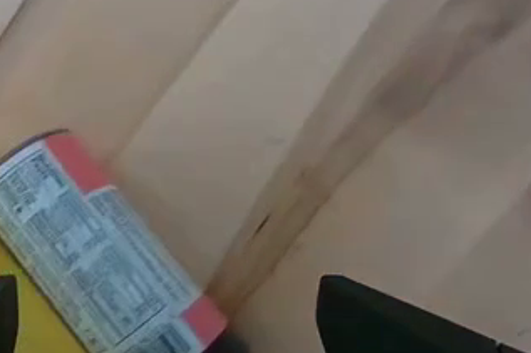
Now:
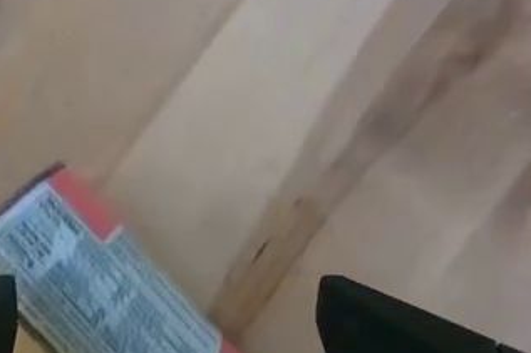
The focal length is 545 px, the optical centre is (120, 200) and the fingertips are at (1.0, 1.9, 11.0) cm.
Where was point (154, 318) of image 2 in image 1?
[125, 266]
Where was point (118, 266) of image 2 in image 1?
[96, 218]
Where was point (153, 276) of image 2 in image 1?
[131, 231]
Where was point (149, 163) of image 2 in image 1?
[158, 138]
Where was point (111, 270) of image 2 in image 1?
[89, 220]
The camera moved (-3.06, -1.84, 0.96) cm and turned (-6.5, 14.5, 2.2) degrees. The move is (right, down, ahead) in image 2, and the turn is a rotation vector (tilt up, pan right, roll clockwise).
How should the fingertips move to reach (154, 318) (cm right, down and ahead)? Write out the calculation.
In image 1: (125, 266)
Lens distortion: small
With the camera's turn undone = (125, 266) rotated by (6.5, -14.5, -2.2) degrees = (-14, 207)
Shift in x = -14 - 154 = -168 px
Pixels from centre = -14 - 120 = -134 px
Depth = (focal length · move right - pixels from centre · move ahead) / shift = (545 · (-3.06) - (-134) · 0.96) / (-168) = (-1667.7 - (-128.64)) / (-168) = -1539.06 / (-168) = 9.2 cm
Right of the camera = (x - centre x) · depth / focal length = (154 - 120) · 9.2 / 545 = 0.6 cm
Down from the camera = (y - centre y) · depth / focal length = (318 - 200) · 9.2 / 545 = 2.0 cm
From the fingertips = (right, down, depth) - fingertips = (0.6, 2.0, 9.2) - (1.0, 1.9, 11.0) = (-0.4, 0.1, -1.8) cm
Between the fingers? yes
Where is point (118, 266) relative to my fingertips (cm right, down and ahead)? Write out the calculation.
In image 1: (96, 218)
Lens distortion: small
With the camera's turn undone = (96, 218) rotated by (6.5, -14.5, -2.2) degrees = (-48, 159)
Shift in x = -48 - 118 = -166 px
Pixels from centre = -48 - 120 = -168 px
Depth = (focal length · move right - pixels from centre · move ahead) / shift = (545 · (-3.06) - (-168) · 0.96) / (-166) = (-1667.7 - (-161.28)) / (-166) = -1506.42 / (-166) = 9.1 cm
Right of the camera = (x - centre x) · depth / focal length = (118 - 120) · 9.1 / 545 = 0.0 cm
Down from the camera = (y - centre y) · depth / focal length = (266 - 200) · 9.1 / 545 = 1.1 cm
From the fingertips = (right, down, depth) - fingertips = (0.0, 1.1, 9.1) - (1.0, 1.9, 11.0) = (-1.0, -0.8, -1.9) cm
Between the fingers? maybe
